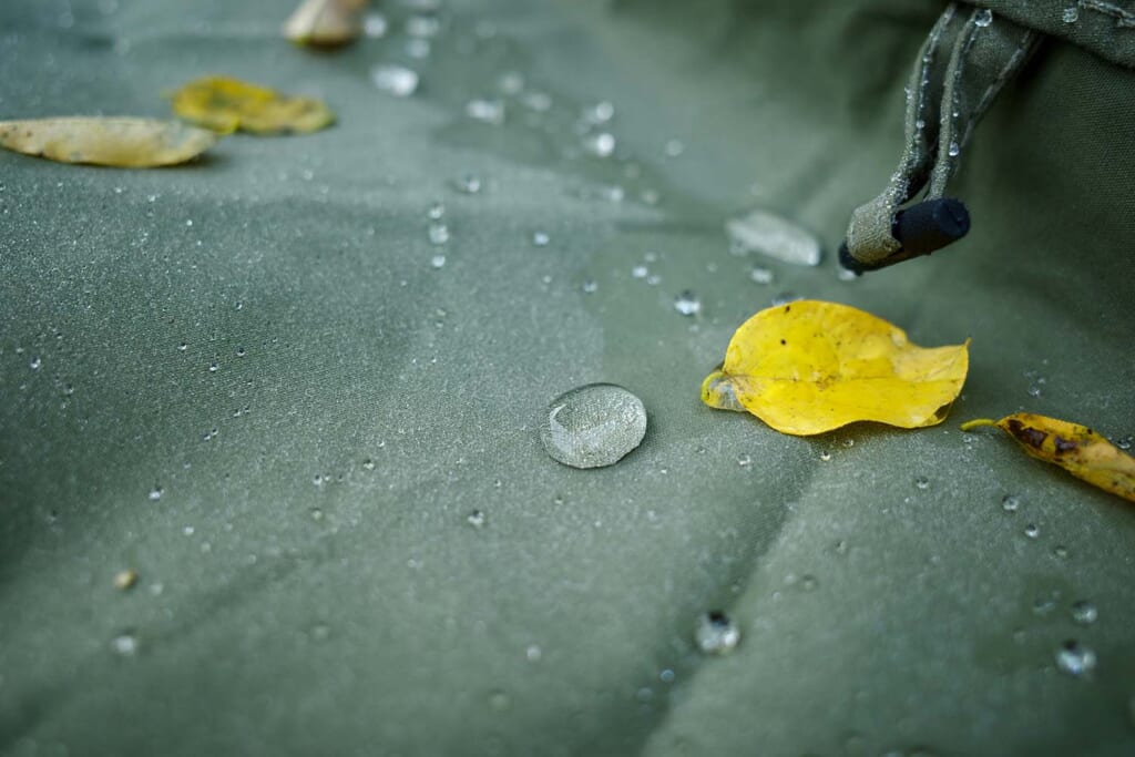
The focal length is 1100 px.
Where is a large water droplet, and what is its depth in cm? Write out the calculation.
Pixel: (593, 426)
Edge pixels: (540, 439), (645, 412)
Span in pixels = √((645 − 540)² + (439 − 412)²) = 108 px
True span ≈ 1.4 cm
Distance = focal length × true span / span in pixels = 1100 × 1.4 / 108 = 14.3 cm
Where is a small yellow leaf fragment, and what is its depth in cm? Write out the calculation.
Pixel: (834, 370)
Edge pixels: (706, 377), (964, 377)
Span in pixels = 964 − 706 = 258 px
True span ≈ 3.4 cm
Distance = focal length × true span / span in pixels = 1100 × 3.4 / 258 = 14.5 cm
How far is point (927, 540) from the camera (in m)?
0.128
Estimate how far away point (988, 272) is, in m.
0.160
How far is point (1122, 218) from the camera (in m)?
0.146
